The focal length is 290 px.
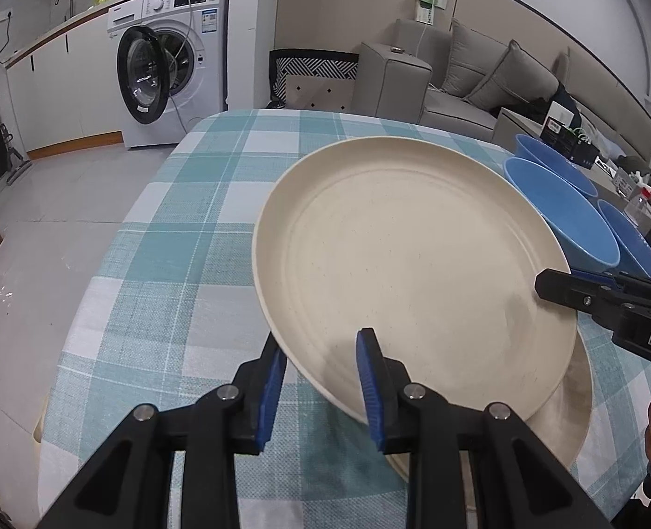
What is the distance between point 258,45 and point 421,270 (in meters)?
1.351

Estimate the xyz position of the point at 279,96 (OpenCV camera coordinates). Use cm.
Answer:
(-28.7, -104.9, 155.1)

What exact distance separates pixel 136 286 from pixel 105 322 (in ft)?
0.135

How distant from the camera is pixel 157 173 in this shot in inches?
11.95

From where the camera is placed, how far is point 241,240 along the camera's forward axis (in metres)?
0.243

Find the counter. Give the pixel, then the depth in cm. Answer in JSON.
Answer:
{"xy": [177, 252], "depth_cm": 22.4}

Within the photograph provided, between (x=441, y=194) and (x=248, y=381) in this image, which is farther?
(x=441, y=194)

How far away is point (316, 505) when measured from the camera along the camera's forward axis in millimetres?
118

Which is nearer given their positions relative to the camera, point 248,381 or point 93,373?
point 248,381

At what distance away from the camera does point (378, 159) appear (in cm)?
18.9

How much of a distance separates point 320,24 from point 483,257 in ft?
5.739

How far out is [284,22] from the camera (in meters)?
1.213

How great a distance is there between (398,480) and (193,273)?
21.0 centimetres

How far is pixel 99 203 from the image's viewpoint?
0.926 meters

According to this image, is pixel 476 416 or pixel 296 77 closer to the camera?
pixel 476 416

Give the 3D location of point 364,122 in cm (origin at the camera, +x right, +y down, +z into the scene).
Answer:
(7.2, -26.0, 47.4)

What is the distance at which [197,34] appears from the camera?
82.1cm

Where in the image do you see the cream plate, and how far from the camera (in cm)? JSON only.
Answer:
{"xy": [414, 271], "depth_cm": 15.8}

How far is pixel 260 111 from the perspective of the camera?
1.520ft
